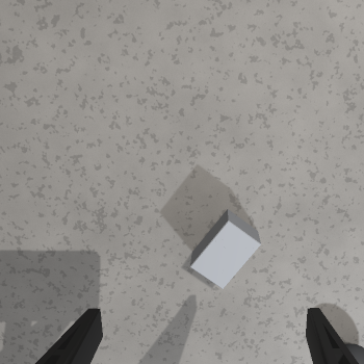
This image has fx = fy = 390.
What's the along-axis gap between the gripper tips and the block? About 5.6 in along the axis.
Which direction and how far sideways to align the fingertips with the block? Probably 0.2 in to the right.
